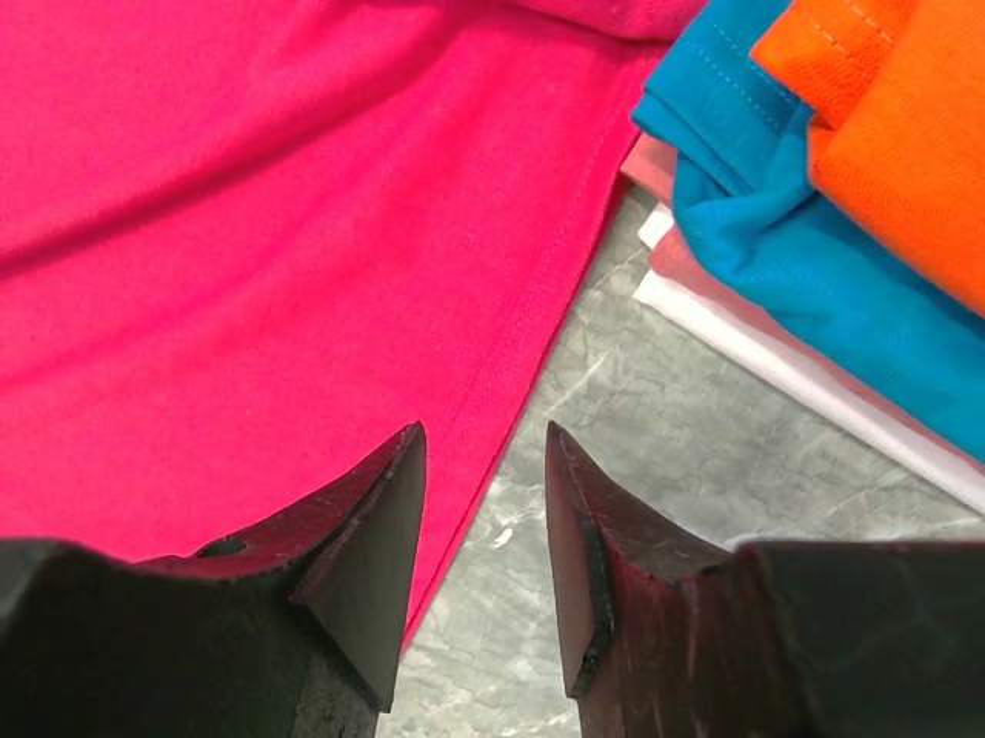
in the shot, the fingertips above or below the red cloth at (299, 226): Below.
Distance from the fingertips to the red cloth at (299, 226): 100 millimeters.
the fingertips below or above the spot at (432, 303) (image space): Below.
